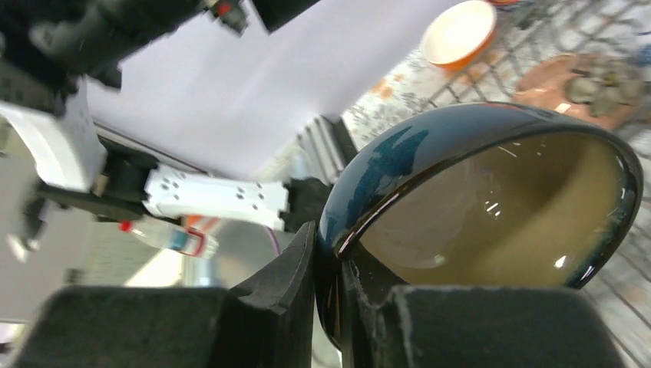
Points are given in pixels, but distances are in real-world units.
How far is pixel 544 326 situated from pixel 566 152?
115 millimetres

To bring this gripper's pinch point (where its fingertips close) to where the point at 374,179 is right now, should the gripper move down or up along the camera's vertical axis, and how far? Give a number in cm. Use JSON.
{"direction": "up", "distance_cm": 2.1}

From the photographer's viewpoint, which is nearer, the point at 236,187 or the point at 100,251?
the point at 236,187

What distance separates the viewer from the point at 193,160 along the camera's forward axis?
2.594 feet

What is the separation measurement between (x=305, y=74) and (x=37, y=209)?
505 mm

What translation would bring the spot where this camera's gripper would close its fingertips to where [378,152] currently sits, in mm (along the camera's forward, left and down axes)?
(-42, -17, -30)

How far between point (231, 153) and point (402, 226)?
717 mm

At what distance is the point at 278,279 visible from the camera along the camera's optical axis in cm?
8.1

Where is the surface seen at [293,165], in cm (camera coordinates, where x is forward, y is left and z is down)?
(77.8, 8.2, -5.3)

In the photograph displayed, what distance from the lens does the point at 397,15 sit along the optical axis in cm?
65.5

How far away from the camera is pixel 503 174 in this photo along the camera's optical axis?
0.459 ft

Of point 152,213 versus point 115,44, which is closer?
point 115,44

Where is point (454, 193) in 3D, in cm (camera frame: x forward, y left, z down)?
(14.7, -5.6, 0.3)

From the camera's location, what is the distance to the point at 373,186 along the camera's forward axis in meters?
0.10

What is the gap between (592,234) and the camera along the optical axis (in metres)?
0.14

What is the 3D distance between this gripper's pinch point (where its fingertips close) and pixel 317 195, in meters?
0.34

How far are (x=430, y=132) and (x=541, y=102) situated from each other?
32.2 cm

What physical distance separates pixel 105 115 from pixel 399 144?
2.414 feet

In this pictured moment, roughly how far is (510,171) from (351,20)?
1.950 ft

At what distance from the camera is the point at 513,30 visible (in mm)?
514

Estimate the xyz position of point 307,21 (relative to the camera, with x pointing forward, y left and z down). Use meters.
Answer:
(0.620, 0.040, -0.312)

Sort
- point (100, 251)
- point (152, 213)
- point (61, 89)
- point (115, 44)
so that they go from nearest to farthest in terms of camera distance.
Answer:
point (115, 44) < point (61, 89) < point (152, 213) < point (100, 251)

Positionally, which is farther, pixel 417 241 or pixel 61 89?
pixel 61 89

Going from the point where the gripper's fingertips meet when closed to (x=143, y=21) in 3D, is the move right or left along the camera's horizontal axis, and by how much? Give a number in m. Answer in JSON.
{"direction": "left", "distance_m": 0.119}

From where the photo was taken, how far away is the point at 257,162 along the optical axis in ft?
2.79

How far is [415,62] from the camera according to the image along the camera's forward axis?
0.64m

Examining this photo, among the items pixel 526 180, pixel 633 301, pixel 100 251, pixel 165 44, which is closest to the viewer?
pixel 526 180
